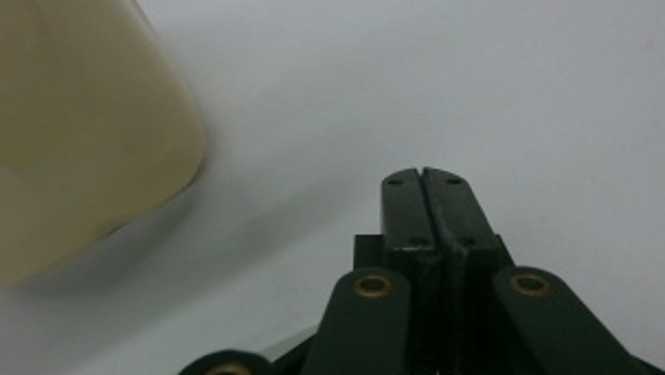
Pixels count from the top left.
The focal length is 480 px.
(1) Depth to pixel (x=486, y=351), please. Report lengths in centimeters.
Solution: Depth: 7.4 cm.
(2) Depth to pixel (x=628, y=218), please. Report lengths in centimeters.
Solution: Depth: 14.5 cm.
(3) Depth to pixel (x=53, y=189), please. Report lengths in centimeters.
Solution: Depth: 12.5 cm.
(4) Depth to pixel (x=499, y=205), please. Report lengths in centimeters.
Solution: Depth: 15.3 cm.
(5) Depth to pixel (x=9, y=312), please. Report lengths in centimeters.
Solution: Depth: 15.9 cm.
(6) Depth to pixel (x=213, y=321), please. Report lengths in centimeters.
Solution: Depth: 15.0 cm.
